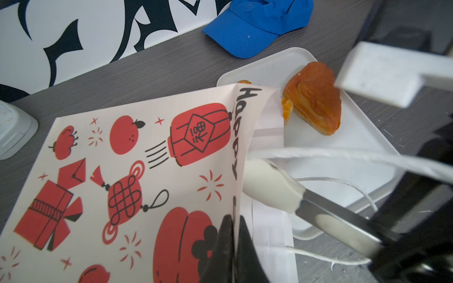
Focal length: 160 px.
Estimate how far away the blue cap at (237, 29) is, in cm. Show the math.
Physical span ≈ 22.2 cm
Endpoints: (203, 29), (295, 29)
Span in pixels = 295 − 203 = 92 px
Distance = focal length × physical span ÷ span in pixels = 160 × 22.2 ÷ 92 = 38.6 cm
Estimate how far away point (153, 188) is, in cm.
13.7
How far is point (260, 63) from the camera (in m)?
0.348
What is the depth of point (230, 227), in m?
0.085
